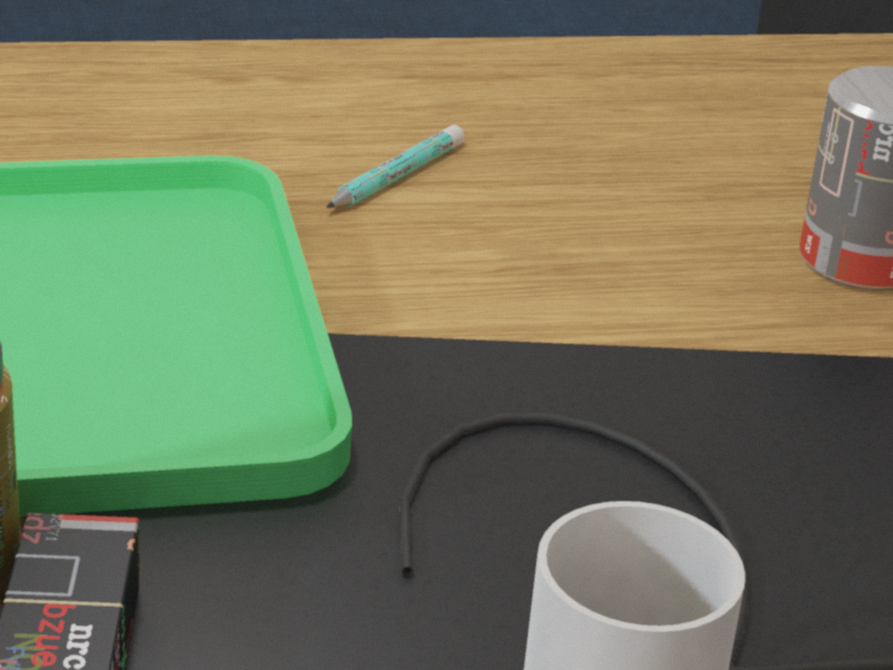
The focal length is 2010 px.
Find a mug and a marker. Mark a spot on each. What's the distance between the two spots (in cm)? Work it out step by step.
Mug: at (634, 586), depth ≈ 79.1 cm
Marker: at (397, 167), depth ≈ 121.2 cm
Difference in the image plane ≈ 22.5 cm
Depth difference = 121.2 - 79.1 = 42.1 cm
Total distance = sqrt(difference in the image plane^2 + depth difference^2) = sqrt(22.5^2 + 42.1^2) = 47.7 cm
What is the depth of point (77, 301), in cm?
106.7
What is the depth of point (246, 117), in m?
1.280
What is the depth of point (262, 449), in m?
0.964
